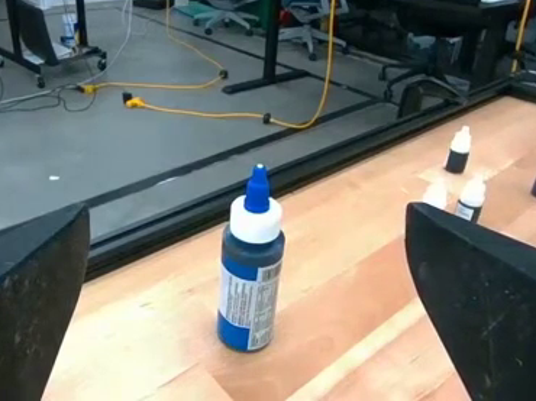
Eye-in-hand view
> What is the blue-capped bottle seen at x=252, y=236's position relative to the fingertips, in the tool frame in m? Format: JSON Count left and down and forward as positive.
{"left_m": -0.013, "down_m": 0.073, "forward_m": 0.117}
